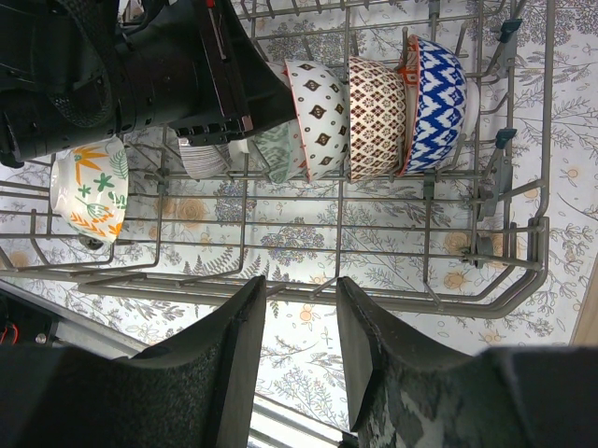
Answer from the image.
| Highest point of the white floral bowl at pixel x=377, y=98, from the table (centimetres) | 13.6 |
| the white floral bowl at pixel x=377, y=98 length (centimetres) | 9.4 |
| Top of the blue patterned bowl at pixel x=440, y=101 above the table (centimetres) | 14.6 |
